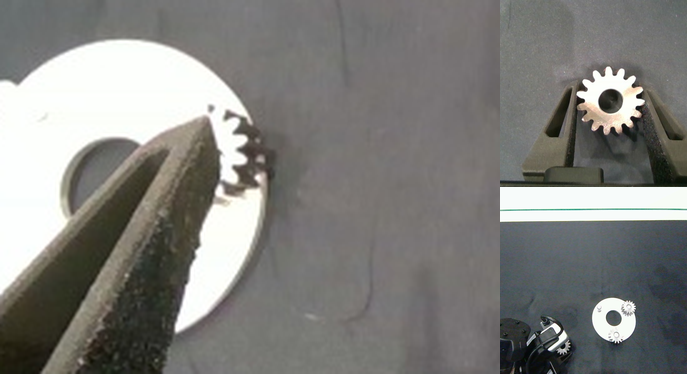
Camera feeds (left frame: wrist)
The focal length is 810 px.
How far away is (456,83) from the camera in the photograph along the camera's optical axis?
0.344 meters

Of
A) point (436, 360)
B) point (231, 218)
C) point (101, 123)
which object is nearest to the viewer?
point (436, 360)

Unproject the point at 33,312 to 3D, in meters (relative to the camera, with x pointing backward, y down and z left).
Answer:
(-0.096, 0.014, 0.022)

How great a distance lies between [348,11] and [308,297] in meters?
0.129

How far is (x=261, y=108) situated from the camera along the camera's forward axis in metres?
0.376

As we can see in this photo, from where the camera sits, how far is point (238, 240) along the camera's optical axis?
0.366 m

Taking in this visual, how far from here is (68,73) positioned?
40.5 centimetres

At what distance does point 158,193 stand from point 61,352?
0.096 ft

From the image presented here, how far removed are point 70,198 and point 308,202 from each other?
0.352ft

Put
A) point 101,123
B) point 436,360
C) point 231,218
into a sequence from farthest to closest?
point 101,123 → point 231,218 → point 436,360

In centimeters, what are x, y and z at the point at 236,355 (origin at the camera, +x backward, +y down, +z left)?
(-36.7, 7.4, 0.4)

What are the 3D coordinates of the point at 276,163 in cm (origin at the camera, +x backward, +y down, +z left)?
(-37.0, -1.1, -1.3)

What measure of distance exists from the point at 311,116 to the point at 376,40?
4.4cm

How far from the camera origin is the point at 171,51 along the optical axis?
15.28 inches

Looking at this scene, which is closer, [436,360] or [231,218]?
[436,360]

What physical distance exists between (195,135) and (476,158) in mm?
238

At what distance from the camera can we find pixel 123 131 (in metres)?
0.393

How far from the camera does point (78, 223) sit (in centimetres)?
10.5

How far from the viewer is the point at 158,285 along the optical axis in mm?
108

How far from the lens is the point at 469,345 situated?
33.1 cm

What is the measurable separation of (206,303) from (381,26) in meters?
0.144
